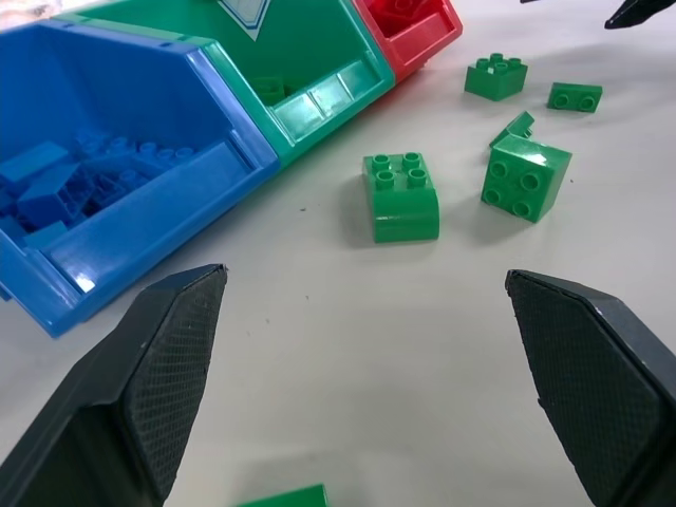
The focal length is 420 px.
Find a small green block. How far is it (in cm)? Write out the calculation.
Location: (571, 97)
Edge pixels: (549, 95), (599, 99)
Size in the image = sqrt((599 - 549)^2 + (99 - 95)^2) = 50 px
Real size: about 3.2 cm
Distance from the camera = focal length * real size / size in the image = 420 * 3.2 / 50 = 26.9 cm
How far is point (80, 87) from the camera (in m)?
0.26
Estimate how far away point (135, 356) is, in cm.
6.2
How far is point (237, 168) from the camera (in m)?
0.19
